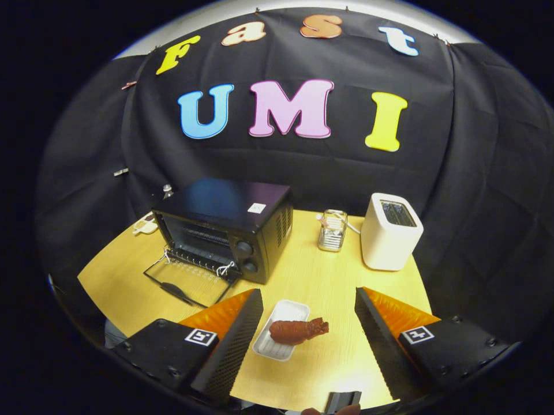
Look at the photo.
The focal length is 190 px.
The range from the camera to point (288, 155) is 31.2 in.
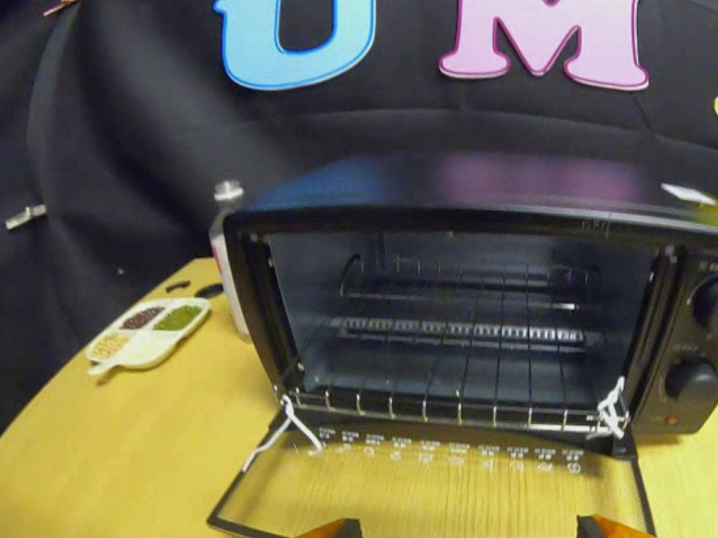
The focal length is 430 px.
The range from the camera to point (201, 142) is 30.2 in.
